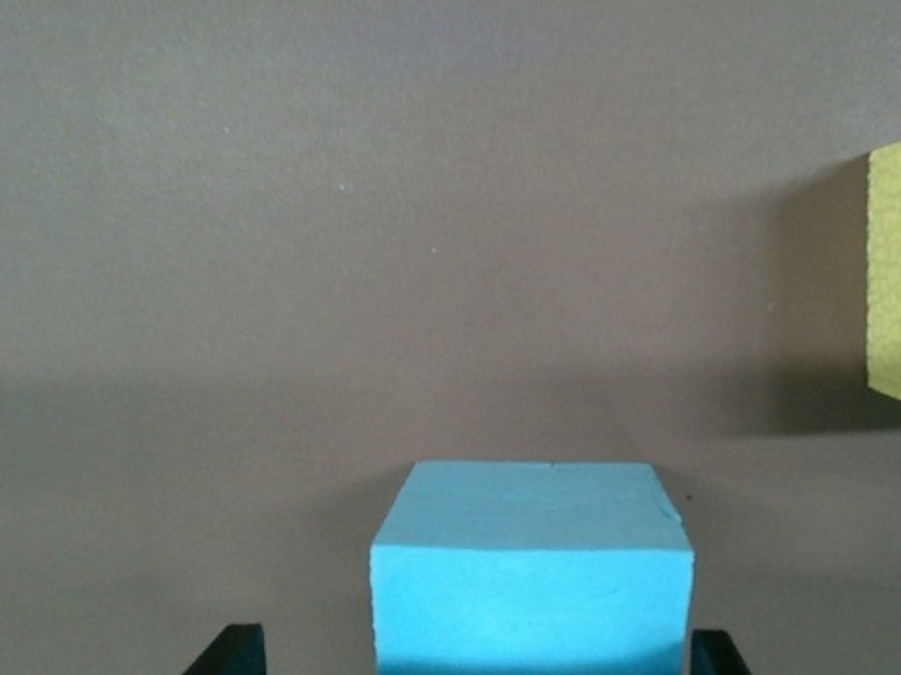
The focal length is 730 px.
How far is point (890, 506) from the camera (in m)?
0.190
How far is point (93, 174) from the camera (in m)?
0.176
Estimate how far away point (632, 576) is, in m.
0.135
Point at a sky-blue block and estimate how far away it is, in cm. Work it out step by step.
Pixel: (534, 579)
Opposite edges: (376, 639), (683, 644)
Size in pixels = sqrt((683 - 376)^2 + (644 - 639)^2) = 307 px
Real size: about 5.8 cm
Distance = focal length * real size / size in pixels = 730 * 5.8 / 307 = 13.8 cm
